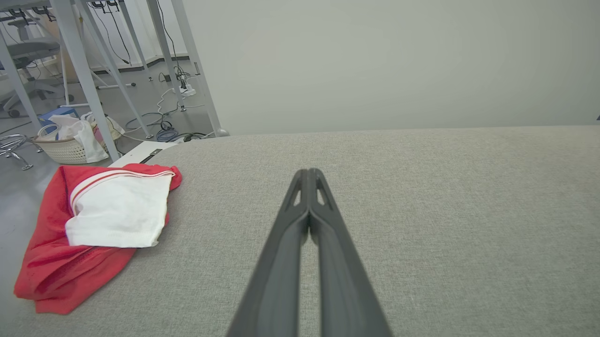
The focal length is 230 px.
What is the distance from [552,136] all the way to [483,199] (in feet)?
0.90

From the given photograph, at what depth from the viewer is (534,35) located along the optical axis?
50.9 centimetres

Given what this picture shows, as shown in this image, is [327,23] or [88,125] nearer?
[327,23]

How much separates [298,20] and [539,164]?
0.55 metres

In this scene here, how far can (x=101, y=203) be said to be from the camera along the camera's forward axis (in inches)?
10.19

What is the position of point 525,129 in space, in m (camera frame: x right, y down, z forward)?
(0.445, -0.062, 0.433)

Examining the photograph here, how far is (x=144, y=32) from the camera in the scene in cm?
236.0

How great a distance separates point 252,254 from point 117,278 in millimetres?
151

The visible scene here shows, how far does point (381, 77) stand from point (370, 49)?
0.08 meters

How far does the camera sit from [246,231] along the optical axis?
0.27m

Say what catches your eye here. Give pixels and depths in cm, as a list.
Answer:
- garment [93,230]: 23.6 cm

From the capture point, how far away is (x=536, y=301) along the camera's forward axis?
18.9cm

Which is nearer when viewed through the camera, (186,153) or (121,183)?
(121,183)

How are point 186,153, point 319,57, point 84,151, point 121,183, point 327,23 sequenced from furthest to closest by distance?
point 84,151
point 319,57
point 327,23
point 186,153
point 121,183

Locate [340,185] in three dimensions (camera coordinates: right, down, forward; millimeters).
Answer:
(58, 35, 320)

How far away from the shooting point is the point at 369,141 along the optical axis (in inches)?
16.64

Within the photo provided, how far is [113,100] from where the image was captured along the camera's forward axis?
1899 mm

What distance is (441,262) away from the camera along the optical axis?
224 mm
